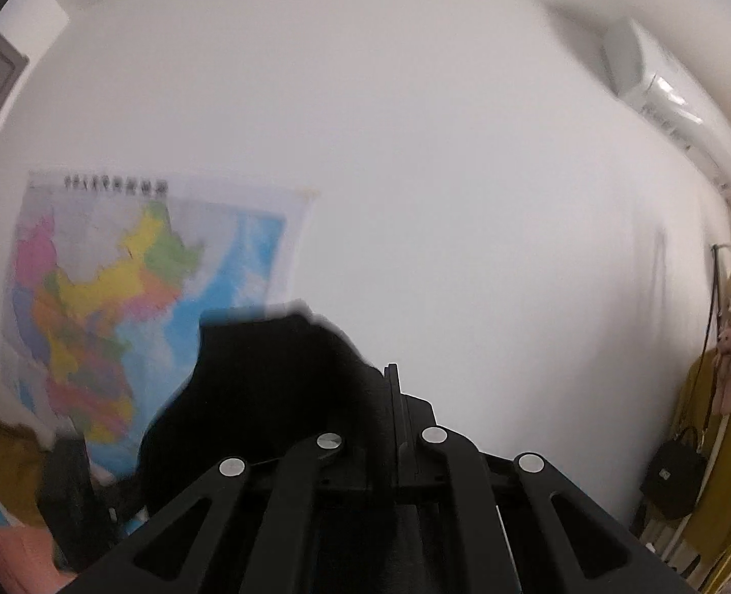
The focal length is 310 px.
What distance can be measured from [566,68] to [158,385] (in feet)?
4.224

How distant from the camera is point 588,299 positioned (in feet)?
1.804

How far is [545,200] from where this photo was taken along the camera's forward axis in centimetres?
56.6

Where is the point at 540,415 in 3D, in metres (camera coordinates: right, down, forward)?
(0.350, 0.239, 0.530)

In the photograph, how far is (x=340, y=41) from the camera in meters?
0.569

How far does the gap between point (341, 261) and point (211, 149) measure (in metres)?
0.356

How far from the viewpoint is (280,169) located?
0.529 meters

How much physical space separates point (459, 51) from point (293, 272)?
67.6cm

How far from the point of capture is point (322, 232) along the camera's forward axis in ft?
1.761

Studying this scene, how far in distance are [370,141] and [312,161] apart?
11.6 centimetres

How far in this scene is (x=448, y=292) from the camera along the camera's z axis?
0.542 m

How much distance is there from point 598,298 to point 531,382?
250 millimetres

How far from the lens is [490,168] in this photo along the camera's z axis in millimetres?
562

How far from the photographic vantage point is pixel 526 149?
57.3cm

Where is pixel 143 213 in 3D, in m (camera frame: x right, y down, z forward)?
(-0.453, -0.171, 0.508)

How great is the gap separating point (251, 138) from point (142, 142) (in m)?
0.287

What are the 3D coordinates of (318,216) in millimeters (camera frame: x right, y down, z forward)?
(-83, -142, 536)

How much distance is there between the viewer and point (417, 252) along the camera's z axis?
544 mm
